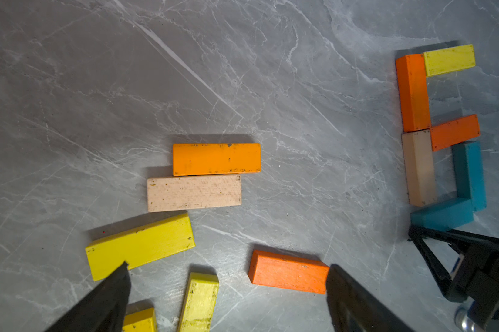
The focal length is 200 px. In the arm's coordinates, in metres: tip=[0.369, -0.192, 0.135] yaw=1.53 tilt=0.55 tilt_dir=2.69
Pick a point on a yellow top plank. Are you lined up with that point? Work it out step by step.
Yellow top plank: at (148, 243)
Where the gripper would land: (202, 217)
Gap right in the image ≈ -0.050 m
Gap up in the image ≈ -0.017 m
Image right, in the arm's axes = (cos(yaw), sin(yaw)) = (cos(1.53), sin(1.53)) = (0.041, 0.999)
Image up, in the arm's axes = (-sin(yaw), cos(yaw)) = (-0.999, 0.041)
Move = gap right × image right + gap up × image up = -0.050 × (0.041, 0.999) + (-0.017) × (-0.999, 0.041) = (0.015, -0.051) m
Goal = tip + move = (0.369, -0.192) + (0.015, -0.051) = (0.384, -0.243) m
Length of the move = √(0.015² + (-0.051)²) = 0.053 m
Lined up (within 0.02 m)? 0.053 ≥ 0.02, so no
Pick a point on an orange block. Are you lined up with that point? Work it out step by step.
Orange block: at (277, 271)
Where the gripper would land: (202, 217)
Gap right in the image ≈ 0.077 m
Gap up in the image ≈ -0.054 m
Image right, in the arm's axes = (cos(yaw), sin(yaw)) = (cos(1.53), sin(1.53)) = (0.041, 0.999)
Image up, in the arm's axes = (-sin(yaw), cos(yaw)) = (-0.999, 0.041)
Move = gap right × image right + gap up × image up = 0.077 × (0.041, 0.999) + (-0.054) × (-0.999, 0.041) = (0.057, 0.075) m
Goal = tip + move = (0.369, -0.192) + (0.057, 0.075) = (0.426, -0.117) m
Length of the move = √(0.057² + 0.075²) = 0.094 m
Lined up (within 0.02 m)? 0.094 ≥ 0.02, so no
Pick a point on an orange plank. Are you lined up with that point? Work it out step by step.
Orange plank: at (457, 131)
Where the gripper would land: (202, 217)
Gap right in the image ≈ 0.337 m
Gap up in the image ≈ 0.094 m
Image right, in the arm's axes = (cos(yaw), sin(yaw)) = (cos(1.53), sin(1.53)) = (0.041, 0.999)
Image up, in the arm's axes = (-sin(yaw), cos(yaw)) = (-0.999, 0.041)
Move = gap right × image right + gap up × image up = 0.337 × (0.041, 0.999) + 0.094 × (-0.999, 0.041) = (-0.080, 0.341) m
Goal = tip + move = (0.369, -0.192) + (-0.080, 0.341) = (0.289, 0.149) m
Length of the move = √((-0.080)² + 0.341²) = 0.350 m
Lined up (within 0.02 m)? 0.350 ≥ 0.02, so no
